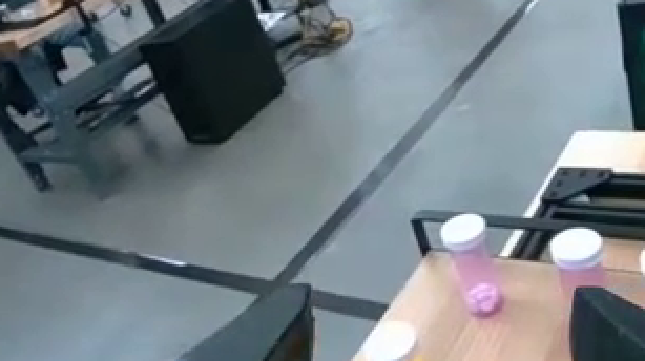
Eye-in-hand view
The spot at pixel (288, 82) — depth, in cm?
Its depth is about 367.3 centimetres.
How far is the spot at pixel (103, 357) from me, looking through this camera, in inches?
The camera is 87.0 inches from the spot at pixel (103, 357).
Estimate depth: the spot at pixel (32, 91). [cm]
I'd say 321.5 centimetres.
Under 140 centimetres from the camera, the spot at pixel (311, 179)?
no
